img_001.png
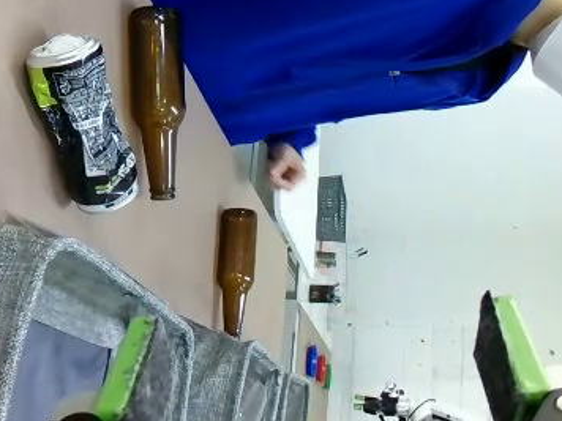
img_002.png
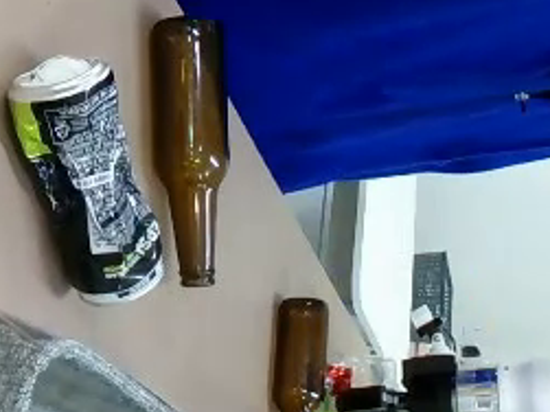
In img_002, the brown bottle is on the left.
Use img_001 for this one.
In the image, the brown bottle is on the left.
